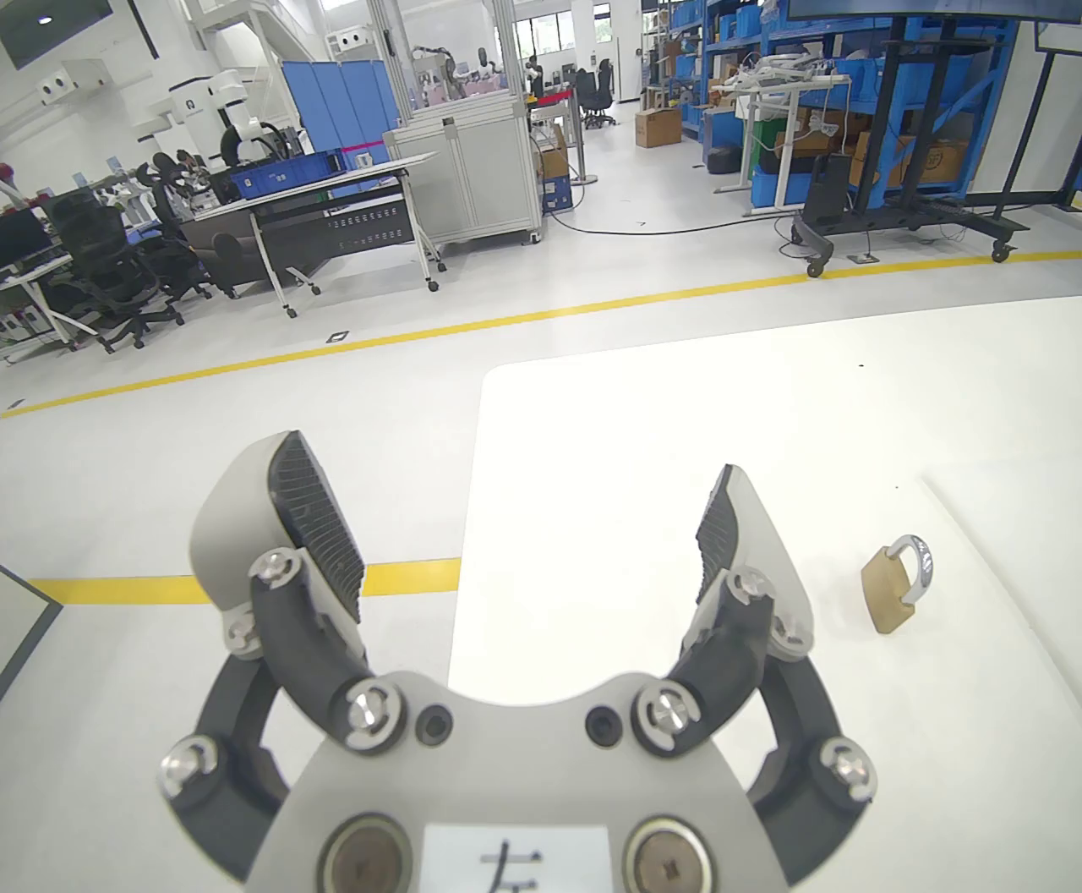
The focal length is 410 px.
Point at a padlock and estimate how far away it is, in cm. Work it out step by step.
Position in the image: (892, 587)
Edges: (871, 560), (917, 601)
Span in the image = sqrt((917 - 871)^2 + (601 - 560)^2) = 62 px
Physical span ≈ 3.7 cm
Depth = focal length * physical span / span in the image = 410 * 3.7 / 62 = 24.5 cm
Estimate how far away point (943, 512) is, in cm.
28.6
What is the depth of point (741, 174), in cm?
326.0
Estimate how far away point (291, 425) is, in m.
1.896
